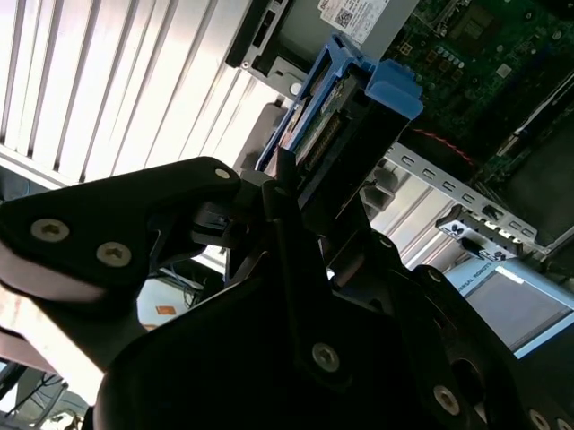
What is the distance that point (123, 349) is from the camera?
6.1 centimetres

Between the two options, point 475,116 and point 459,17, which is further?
point 475,116

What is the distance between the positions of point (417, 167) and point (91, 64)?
41.1 cm

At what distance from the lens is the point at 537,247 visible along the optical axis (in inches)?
12.97

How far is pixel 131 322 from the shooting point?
71 mm

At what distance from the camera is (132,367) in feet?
0.185

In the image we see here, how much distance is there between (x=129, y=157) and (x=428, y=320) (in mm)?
502

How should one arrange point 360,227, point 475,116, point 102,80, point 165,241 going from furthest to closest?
point 102,80 → point 475,116 → point 360,227 → point 165,241

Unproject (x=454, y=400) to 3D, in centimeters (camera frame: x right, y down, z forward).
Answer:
(3.3, 3.7, 6.9)

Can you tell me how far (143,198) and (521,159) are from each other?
1.599ft

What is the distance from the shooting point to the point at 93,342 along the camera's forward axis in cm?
6.5

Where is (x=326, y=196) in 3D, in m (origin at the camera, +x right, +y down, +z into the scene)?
(0.015, -0.006, 0.132)

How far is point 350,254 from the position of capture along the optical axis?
127 millimetres

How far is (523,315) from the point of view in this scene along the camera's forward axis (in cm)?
56.5

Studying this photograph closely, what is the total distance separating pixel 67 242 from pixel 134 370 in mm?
29

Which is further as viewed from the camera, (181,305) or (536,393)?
(181,305)

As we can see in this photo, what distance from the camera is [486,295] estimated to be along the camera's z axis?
542mm

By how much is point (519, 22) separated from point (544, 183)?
0.574 ft

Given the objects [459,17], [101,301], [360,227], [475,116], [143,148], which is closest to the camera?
[101,301]

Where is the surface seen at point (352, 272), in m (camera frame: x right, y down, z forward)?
(0.023, 0.021, 0.122)

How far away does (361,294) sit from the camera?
11.1 centimetres

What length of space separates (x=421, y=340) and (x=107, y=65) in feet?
1.605

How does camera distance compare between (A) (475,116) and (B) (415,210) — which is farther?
(B) (415,210)
